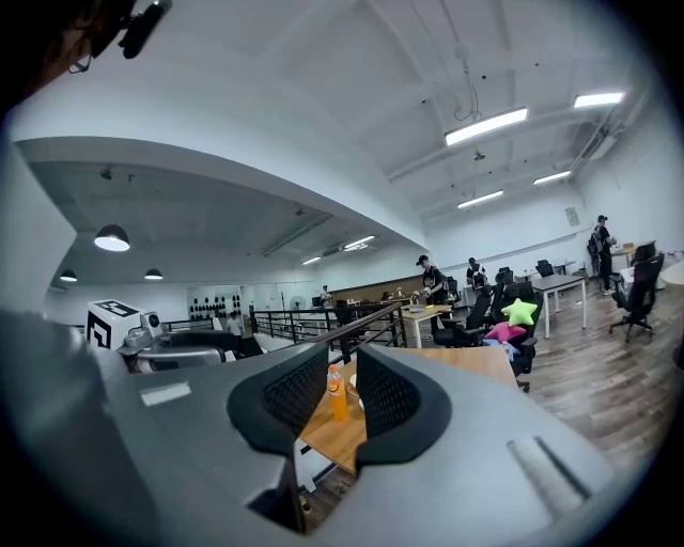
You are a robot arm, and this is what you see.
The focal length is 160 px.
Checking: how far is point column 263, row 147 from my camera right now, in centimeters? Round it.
100 centimeters

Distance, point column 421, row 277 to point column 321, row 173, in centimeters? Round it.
530 centimeters

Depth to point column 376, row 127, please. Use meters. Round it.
2.07 meters

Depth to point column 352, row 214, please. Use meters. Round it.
1.83 meters

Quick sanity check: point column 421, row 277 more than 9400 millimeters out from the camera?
no

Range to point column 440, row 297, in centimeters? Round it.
282 centimeters

